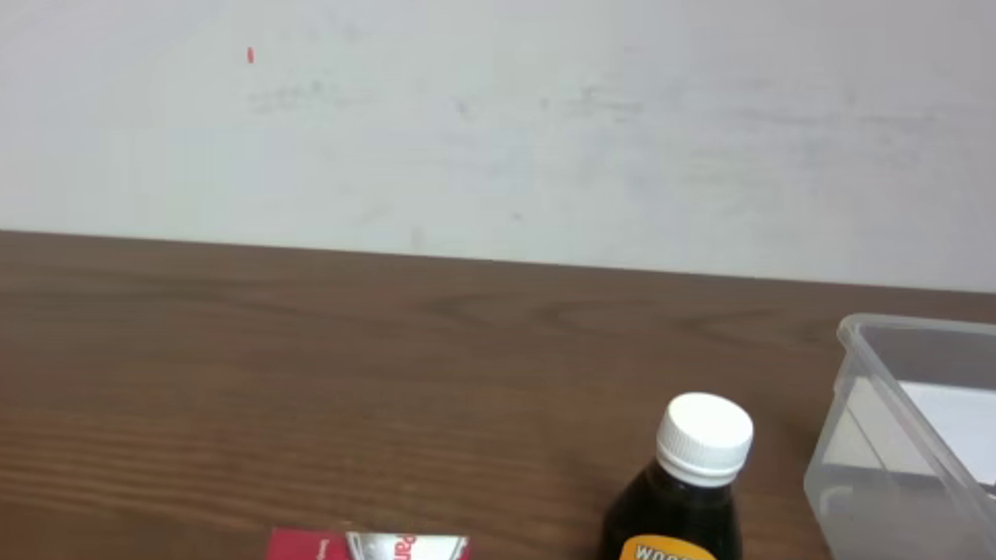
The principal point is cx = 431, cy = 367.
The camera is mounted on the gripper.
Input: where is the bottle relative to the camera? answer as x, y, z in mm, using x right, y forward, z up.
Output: (88, 247, -63)
